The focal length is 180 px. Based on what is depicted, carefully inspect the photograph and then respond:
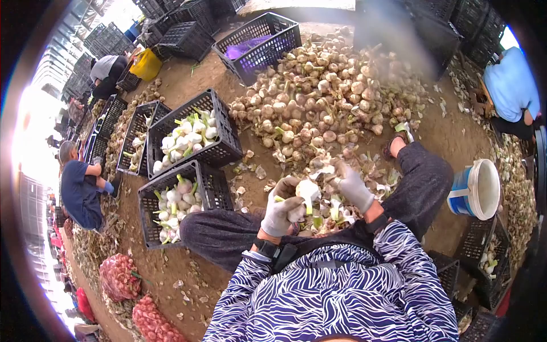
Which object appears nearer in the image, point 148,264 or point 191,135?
point 191,135

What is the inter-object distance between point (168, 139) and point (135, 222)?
71.9 cm

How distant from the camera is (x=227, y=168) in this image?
0.804 metres

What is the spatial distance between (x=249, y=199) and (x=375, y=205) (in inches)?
21.93

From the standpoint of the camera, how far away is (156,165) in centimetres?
64.7

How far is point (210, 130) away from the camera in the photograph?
68.5 cm

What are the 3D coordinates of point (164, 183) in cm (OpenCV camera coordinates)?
(-52.7, 6.2, 65.0)

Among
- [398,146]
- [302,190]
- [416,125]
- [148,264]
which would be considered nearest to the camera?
[302,190]

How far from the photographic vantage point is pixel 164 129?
759mm

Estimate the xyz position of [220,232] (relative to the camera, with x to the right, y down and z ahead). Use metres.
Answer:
(-0.154, 0.157, 0.398)

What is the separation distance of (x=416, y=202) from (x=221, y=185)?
2.402 feet

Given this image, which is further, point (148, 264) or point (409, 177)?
point (148, 264)

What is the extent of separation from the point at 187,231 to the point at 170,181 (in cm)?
39.4

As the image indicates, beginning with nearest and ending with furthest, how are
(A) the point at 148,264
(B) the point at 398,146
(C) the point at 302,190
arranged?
(C) the point at 302,190, (B) the point at 398,146, (A) the point at 148,264

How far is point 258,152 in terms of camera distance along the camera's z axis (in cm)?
80.9

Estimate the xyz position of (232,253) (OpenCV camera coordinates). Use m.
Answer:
(-0.122, 0.207, 0.387)

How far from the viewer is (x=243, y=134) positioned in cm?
84.5

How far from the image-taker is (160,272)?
729mm

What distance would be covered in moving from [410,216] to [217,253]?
0.484 meters

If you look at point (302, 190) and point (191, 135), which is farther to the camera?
point (191, 135)

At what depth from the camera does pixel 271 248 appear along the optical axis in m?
0.365

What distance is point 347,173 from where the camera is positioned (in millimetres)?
392

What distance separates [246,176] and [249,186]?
1.95 inches
